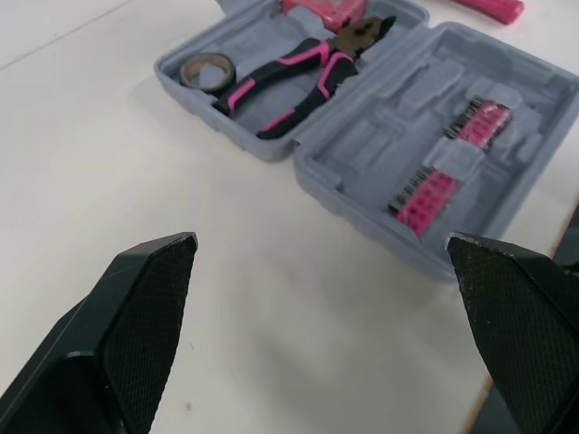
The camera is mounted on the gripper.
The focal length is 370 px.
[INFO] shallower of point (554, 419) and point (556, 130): point (554, 419)
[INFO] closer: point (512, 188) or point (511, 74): point (512, 188)
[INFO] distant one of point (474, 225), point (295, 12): point (295, 12)
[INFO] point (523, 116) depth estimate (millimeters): 240
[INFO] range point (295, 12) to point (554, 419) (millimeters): 311
